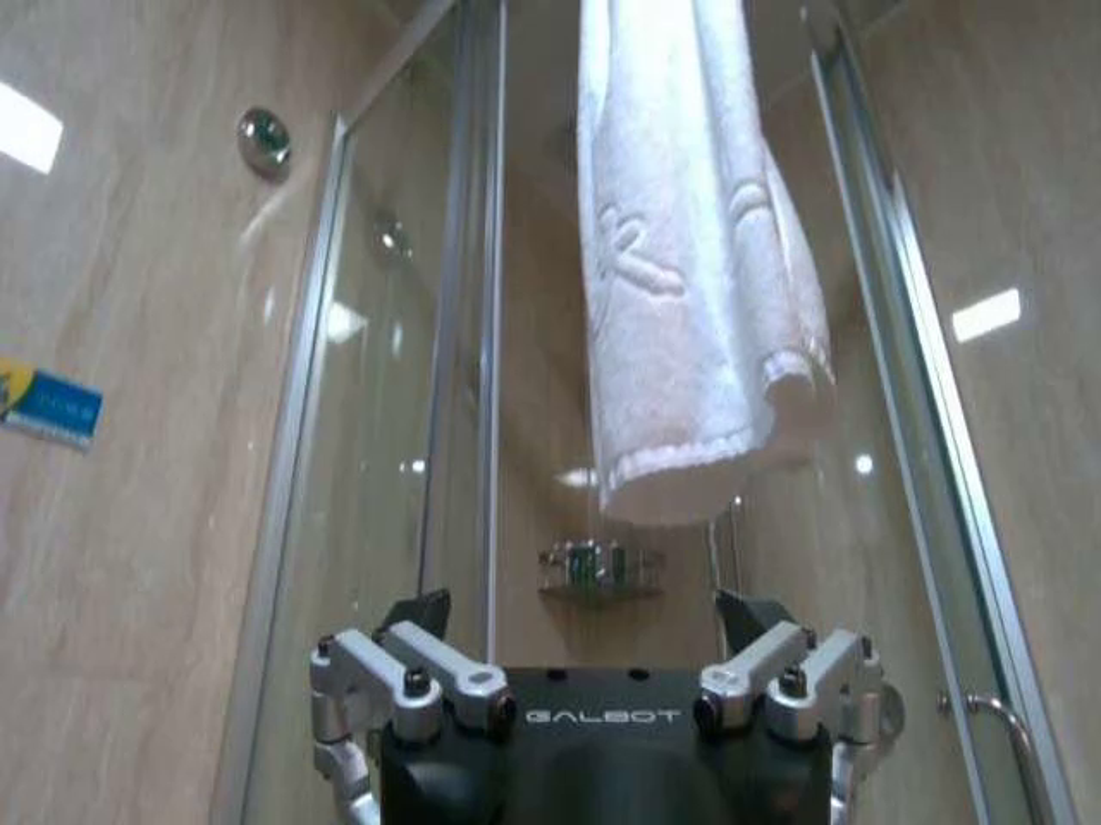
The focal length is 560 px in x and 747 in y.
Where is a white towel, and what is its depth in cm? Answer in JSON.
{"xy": [709, 336], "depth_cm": 47.5}
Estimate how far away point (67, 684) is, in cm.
65.6
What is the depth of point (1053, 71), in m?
1.05
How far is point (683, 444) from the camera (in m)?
0.46
